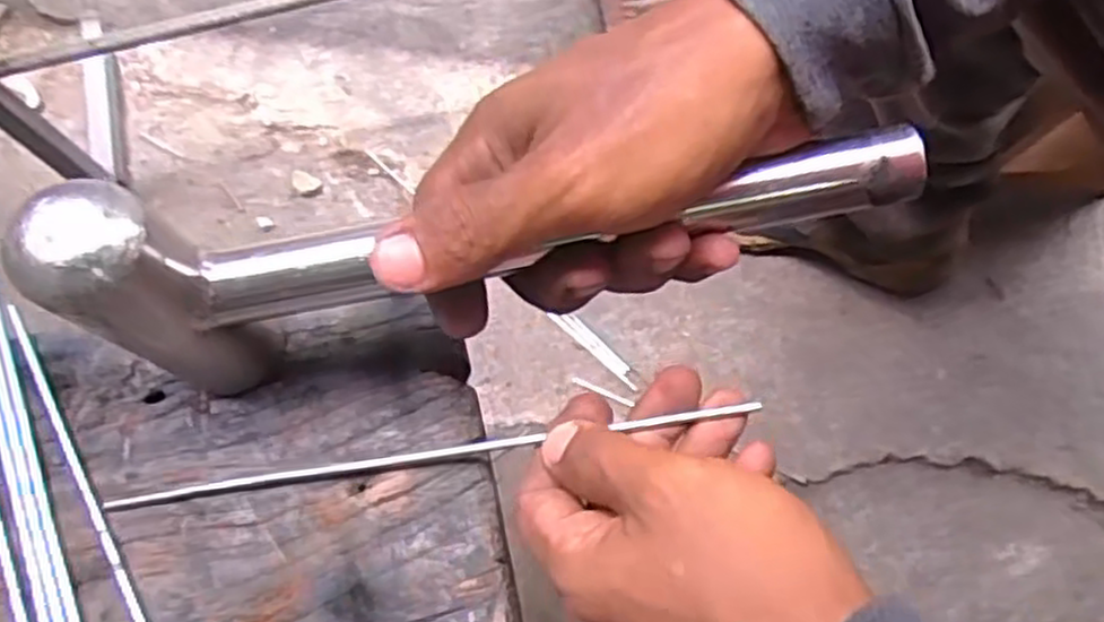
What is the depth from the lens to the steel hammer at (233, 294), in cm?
26.6
